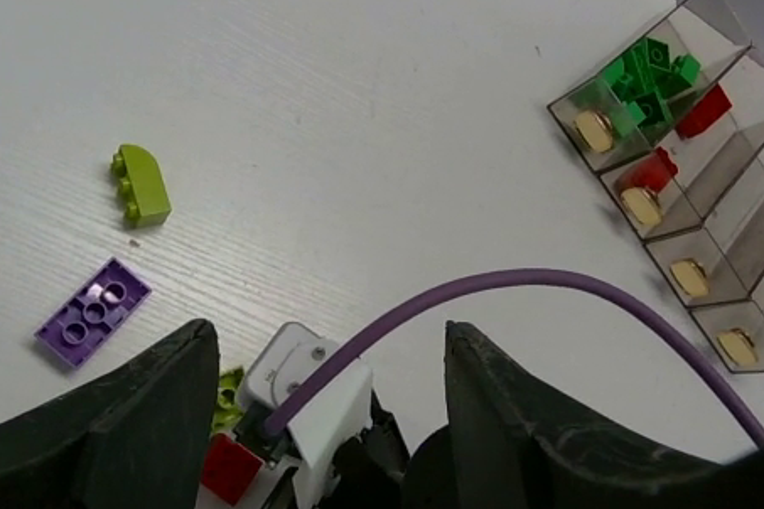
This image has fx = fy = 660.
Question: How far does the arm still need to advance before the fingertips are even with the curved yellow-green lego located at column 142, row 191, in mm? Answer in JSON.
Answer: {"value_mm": 207}

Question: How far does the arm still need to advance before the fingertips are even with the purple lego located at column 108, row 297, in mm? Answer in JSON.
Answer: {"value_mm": 150}

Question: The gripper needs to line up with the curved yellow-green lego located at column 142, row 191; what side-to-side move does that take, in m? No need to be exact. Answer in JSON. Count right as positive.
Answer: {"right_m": -0.13}

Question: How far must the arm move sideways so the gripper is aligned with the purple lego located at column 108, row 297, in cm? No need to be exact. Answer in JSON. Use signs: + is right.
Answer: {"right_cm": -14}

